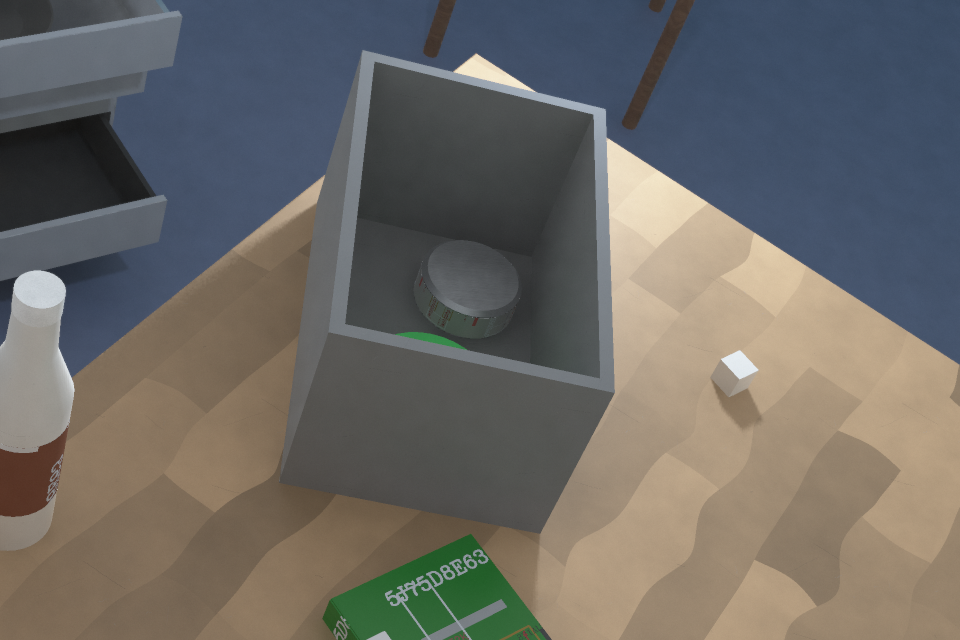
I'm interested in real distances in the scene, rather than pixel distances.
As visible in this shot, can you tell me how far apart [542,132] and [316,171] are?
4.802 ft

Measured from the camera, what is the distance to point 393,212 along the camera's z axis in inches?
57.72

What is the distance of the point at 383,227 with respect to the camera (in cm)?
147.3

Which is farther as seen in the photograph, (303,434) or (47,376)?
(303,434)

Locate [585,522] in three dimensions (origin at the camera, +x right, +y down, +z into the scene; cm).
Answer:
(8.0, 15.4, 132.5)

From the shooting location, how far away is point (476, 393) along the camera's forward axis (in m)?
1.190

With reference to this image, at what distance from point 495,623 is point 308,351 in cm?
23.7

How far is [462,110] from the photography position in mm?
1383

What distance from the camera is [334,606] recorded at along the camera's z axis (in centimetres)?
118.4

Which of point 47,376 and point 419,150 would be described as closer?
point 47,376

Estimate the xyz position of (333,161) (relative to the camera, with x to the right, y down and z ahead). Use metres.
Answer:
(-0.118, -0.128, 1.399)

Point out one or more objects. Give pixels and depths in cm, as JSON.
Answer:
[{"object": "bottle", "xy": [32, 410], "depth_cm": 106.8}]

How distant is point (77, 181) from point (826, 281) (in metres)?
1.298

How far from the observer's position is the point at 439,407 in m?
1.202

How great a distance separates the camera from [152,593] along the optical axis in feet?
3.867

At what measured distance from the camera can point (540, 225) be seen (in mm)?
1472

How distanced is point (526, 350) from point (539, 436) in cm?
21.0

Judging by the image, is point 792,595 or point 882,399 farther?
point 882,399
